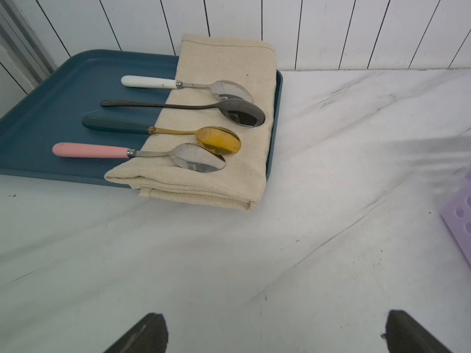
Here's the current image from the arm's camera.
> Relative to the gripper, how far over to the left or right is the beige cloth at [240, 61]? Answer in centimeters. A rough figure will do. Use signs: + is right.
-4
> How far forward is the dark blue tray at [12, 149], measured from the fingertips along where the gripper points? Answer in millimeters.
178
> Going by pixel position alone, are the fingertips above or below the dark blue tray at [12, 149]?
Below.
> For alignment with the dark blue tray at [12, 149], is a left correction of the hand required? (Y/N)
Y.
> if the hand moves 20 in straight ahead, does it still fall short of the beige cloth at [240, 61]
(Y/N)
N.
